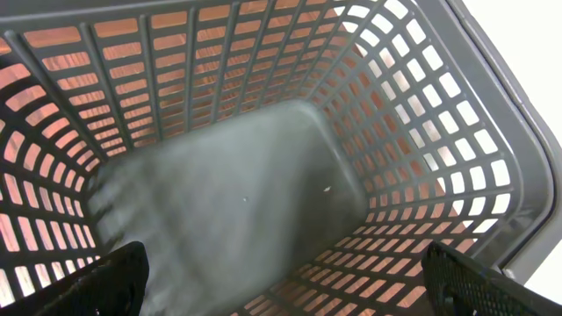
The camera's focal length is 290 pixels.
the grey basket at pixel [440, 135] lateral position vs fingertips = right 18.7 cm
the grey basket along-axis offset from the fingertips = 24.4 cm
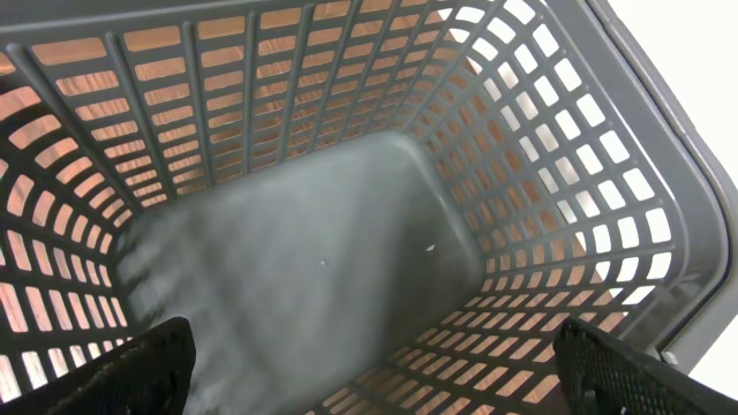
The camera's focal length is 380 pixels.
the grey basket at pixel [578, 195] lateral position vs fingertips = right 19.0 cm
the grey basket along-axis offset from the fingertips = 24.2 cm
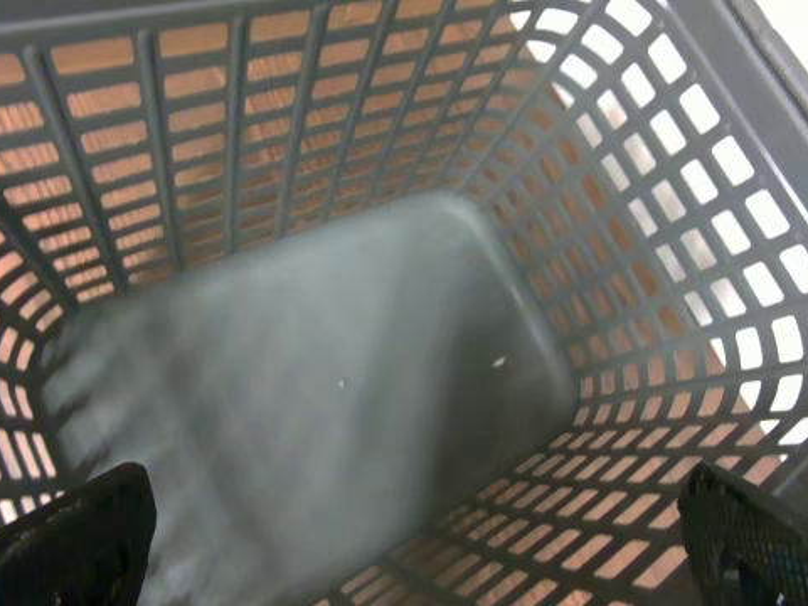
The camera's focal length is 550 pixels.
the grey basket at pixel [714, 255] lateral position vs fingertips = right 18.1 cm
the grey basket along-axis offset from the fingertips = 23.6 cm
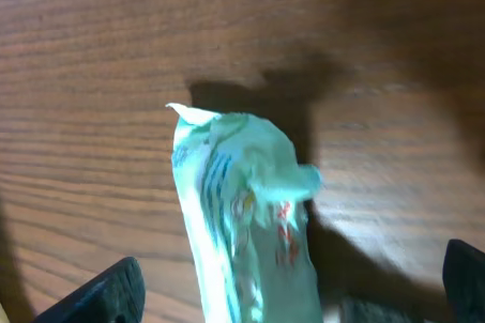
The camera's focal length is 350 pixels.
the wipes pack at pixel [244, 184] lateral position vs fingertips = left 1.2 cm
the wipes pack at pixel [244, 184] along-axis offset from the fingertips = 2.5 cm
